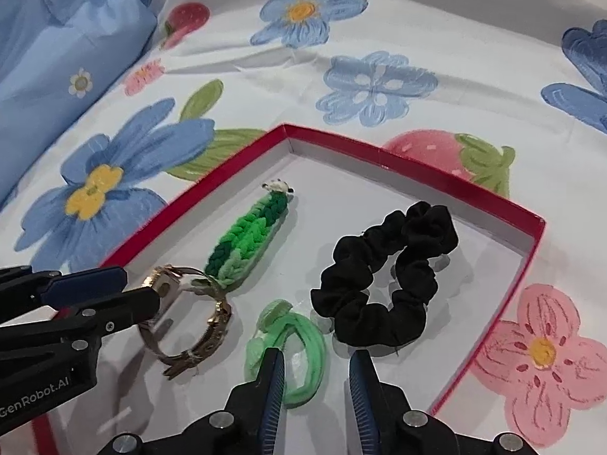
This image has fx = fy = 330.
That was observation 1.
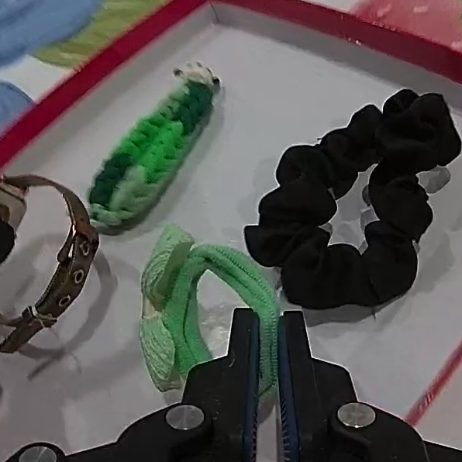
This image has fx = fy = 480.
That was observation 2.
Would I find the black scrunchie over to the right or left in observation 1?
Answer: Right
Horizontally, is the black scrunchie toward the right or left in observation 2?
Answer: Right
